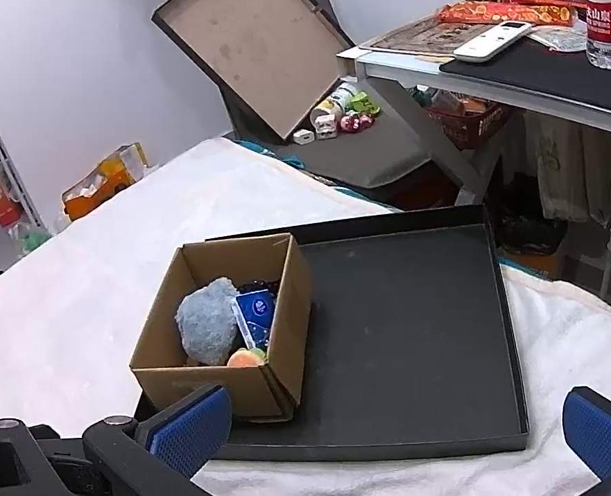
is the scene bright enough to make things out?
yes, it's well lit and most things are easy to make out.
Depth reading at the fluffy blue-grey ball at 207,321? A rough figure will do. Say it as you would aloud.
Five hundred fifty-nine millimetres
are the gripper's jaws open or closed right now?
the gripper is open, with its two jaws spread wide apart.
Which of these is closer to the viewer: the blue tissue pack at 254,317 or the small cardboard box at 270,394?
The small cardboard box
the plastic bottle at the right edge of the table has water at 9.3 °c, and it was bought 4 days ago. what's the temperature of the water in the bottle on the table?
the water in the bottle is at 9.3 °c.
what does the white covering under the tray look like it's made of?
it looks like a soft, fluffy fabric, like a blanket or towel.
